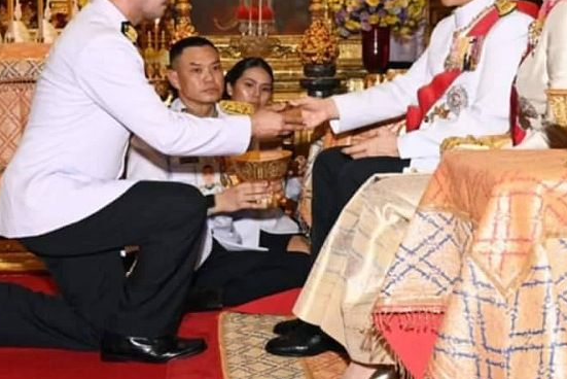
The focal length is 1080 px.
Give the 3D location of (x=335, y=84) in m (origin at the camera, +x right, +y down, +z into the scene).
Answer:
(0.31, -0.62, 6.41)

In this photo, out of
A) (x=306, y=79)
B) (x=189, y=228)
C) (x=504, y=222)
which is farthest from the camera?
(x=306, y=79)

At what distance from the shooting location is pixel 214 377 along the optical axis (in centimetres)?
345

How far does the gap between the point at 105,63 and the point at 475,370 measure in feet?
6.35

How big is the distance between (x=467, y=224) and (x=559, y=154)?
0.98ft

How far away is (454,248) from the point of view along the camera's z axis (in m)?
2.33

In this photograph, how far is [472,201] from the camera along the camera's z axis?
220cm

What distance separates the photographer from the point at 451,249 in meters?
2.34

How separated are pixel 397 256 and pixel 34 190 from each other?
1.65 meters

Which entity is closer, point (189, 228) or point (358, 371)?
point (358, 371)

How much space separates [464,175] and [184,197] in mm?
1523

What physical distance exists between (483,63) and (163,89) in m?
3.37

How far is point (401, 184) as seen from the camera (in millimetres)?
2879

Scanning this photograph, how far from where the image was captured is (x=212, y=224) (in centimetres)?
471

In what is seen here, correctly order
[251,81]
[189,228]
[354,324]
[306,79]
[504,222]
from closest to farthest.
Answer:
[504,222] → [354,324] → [189,228] → [251,81] → [306,79]

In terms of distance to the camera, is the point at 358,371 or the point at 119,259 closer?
the point at 358,371

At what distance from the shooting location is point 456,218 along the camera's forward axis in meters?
2.31

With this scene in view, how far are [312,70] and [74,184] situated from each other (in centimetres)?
290

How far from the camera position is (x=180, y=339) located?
12.3 ft

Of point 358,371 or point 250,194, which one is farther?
point 250,194

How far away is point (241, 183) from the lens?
4.11 m

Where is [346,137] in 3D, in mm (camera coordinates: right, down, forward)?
(244, -202, 4209)

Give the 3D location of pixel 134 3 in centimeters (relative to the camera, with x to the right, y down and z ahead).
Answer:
(-52, -64, 372)
